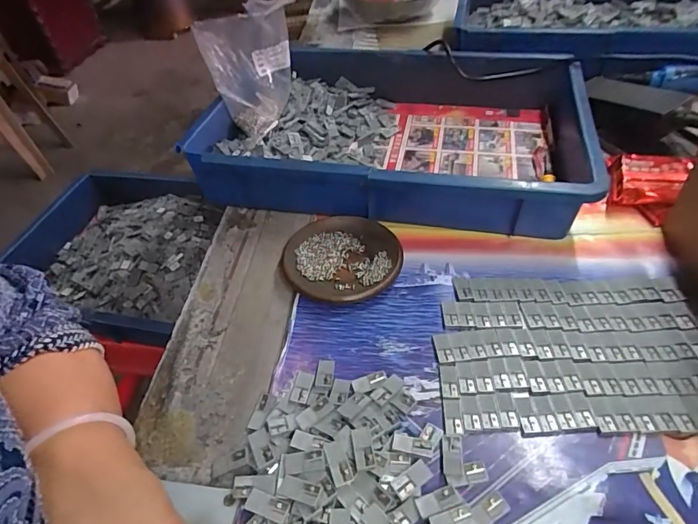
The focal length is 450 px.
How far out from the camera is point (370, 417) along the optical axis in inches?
13.23

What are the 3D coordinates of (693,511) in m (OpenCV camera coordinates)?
(0.219, 0.158, 0.287)

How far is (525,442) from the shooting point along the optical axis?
0.324m

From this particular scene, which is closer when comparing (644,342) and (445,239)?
(644,342)

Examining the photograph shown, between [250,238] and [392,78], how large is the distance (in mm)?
324

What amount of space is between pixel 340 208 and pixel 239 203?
0.120 meters

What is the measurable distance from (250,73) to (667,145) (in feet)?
1.694

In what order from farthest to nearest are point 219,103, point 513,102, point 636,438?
point 513,102
point 219,103
point 636,438

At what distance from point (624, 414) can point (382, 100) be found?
0.506m

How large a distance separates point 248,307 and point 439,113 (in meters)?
0.399

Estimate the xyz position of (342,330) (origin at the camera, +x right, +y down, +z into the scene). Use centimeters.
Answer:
(-0.6, 6.1, 40.2)

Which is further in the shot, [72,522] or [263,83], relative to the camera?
[263,83]

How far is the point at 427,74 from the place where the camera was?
24.88 inches

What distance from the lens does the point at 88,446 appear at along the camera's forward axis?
0.244 metres

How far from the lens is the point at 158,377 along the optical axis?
0.378 metres

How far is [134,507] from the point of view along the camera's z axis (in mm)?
214

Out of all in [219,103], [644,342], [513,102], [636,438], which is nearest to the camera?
[636,438]

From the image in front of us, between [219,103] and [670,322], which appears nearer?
[670,322]

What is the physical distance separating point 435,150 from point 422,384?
0.330 metres

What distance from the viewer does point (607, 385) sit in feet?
1.136

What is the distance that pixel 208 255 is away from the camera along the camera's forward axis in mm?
484

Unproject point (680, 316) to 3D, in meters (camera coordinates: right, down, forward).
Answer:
(0.281, 0.046, 0.383)

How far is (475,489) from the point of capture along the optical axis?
0.988 feet
